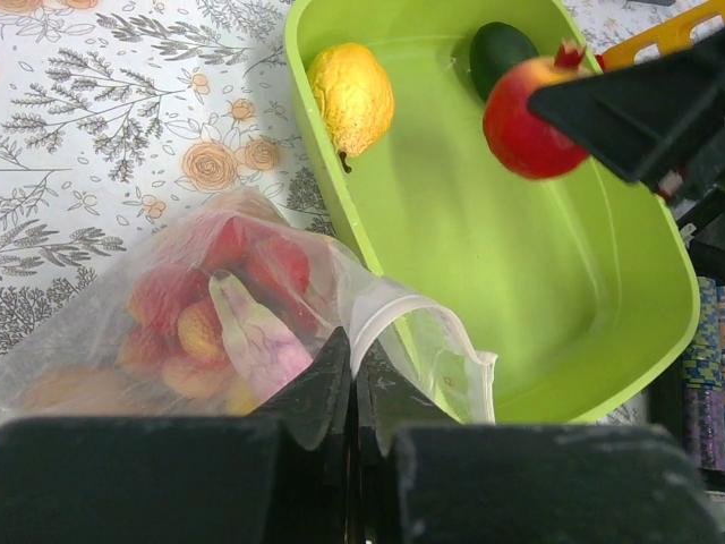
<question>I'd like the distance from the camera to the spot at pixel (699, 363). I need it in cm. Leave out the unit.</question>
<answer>43.4</answer>
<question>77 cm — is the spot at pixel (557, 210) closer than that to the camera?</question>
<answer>Yes</answer>
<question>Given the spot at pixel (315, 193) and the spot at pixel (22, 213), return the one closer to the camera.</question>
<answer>spot at pixel (22, 213)</answer>
